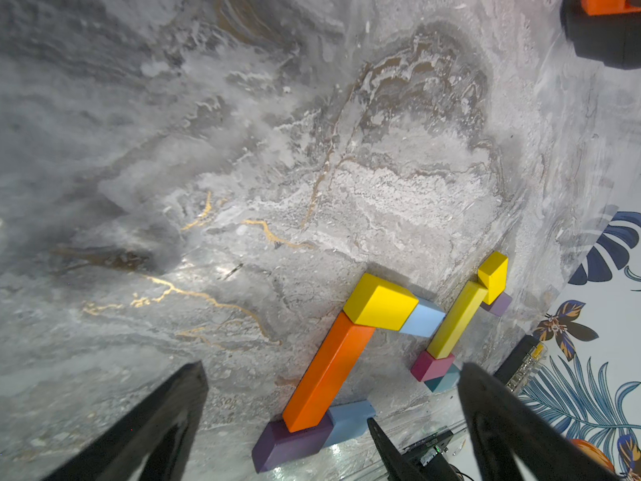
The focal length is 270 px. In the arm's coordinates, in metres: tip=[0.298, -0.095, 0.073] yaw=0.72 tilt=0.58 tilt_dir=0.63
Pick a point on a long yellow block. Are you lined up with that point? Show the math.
Long yellow block: at (456, 321)
Going straight down, the gripper lands at: (266, 278)
Gap right in the image: about 0.193 m
Gap up in the image: about -0.136 m
Image right, in the arm's axes = (cos(yaw), sin(yaw)) = (cos(0.72), sin(0.72)) = (0.752, 0.659)
Image up, in the arm's axes = (-sin(yaw), cos(yaw)) = (-0.659, 0.752)
Move = gap right * image right + gap up * image up = 0.193 * (0.752, 0.659) + (-0.136) * (-0.659, 0.752) = (0.235, 0.025) m
Goal = tip + move = (0.298, -0.095) + (0.235, 0.025) = (0.533, -0.070) m
Distance to move = sqrt(0.235^2 + 0.025^2) = 0.236 m
Lined up (within 0.02 m)? 0.236 >= 0.02, so no
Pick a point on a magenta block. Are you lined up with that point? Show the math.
Magenta block: at (432, 366)
Going straight down, the gripper lands at: (266, 278)
Gap right in the image: about 0.165 m
Gap up in the image: about -0.183 m
Image right, in the arm's axes = (cos(yaw), sin(yaw)) = (cos(0.72), sin(0.72)) = (0.752, 0.659)
Image up, in the arm's axes = (-sin(yaw), cos(yaw)) = (-0.659, 0.752)
Move = gap right * image right + gap up * image up = 0.165 * (0.752, 0.659) + (-0.183) * (-0.659, 0.752) = (0.245, -0.029) m
Goal = tip + move = (0.298, -0.095) + (0.245, -0.029) = (0.543, -0.124) m
Distance to move = sqrt(0.245^2 + (-0.029)^2) = 0.247 m
Lined up (within 0.02 m)? 0.247 >= 0.02, so no
